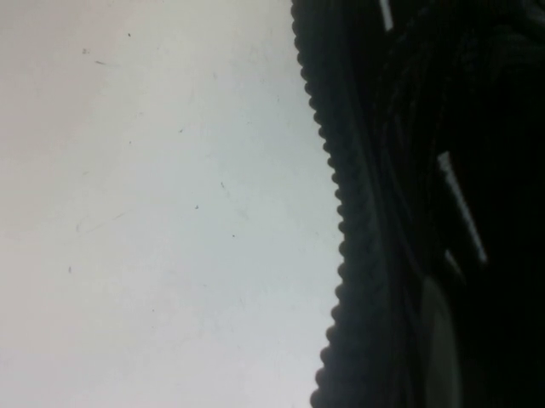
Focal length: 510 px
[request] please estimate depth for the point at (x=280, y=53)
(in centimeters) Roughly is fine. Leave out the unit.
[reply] 40
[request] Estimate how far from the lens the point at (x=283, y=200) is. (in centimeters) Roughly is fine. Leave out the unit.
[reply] 40
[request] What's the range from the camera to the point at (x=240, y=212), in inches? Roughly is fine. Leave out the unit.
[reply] 15
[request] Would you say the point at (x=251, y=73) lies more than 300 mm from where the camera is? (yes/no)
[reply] yes
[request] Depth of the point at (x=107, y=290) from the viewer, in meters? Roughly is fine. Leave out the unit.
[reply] 0.36
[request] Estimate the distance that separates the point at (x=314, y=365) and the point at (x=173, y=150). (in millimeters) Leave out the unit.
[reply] 202
